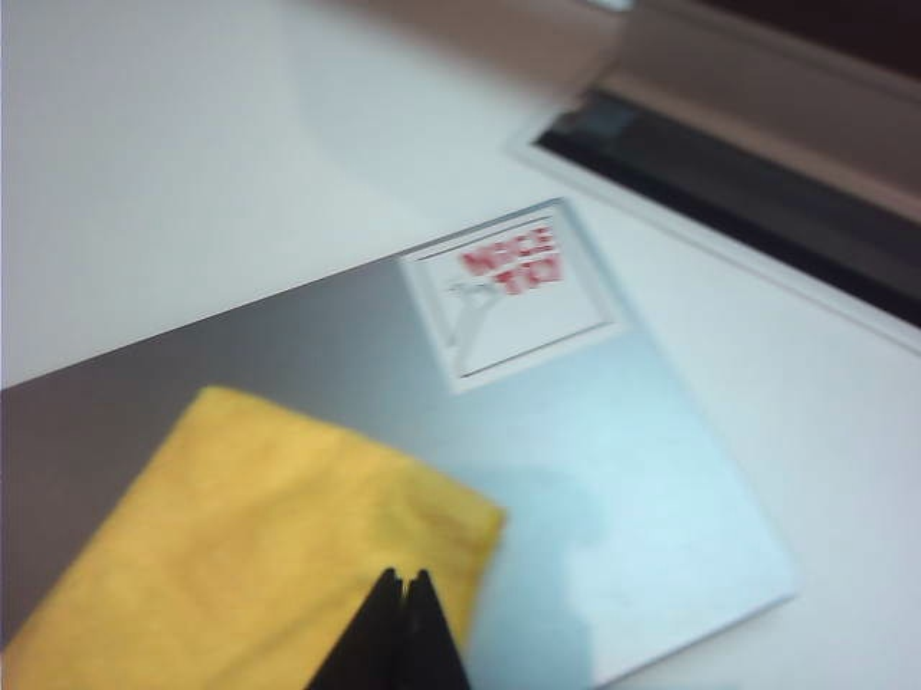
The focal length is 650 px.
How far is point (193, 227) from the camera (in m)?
0.396
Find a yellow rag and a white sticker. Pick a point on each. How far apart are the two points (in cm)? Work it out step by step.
Yellow rag: at (225, 574), depth ≈ 24.8 cm
White sticker: at (510, 293), depth ≈ 32.8 cm
Gap across the image ≈ 15.9 cm
Depth gap = 32.8 − 24.8 = 8.0 cm
Total distance = √(gap across the image² + depth gap²) = √(15.9² + 8.0²) = 17.8 cm
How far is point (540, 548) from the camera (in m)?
0.263
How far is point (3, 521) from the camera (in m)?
0.289
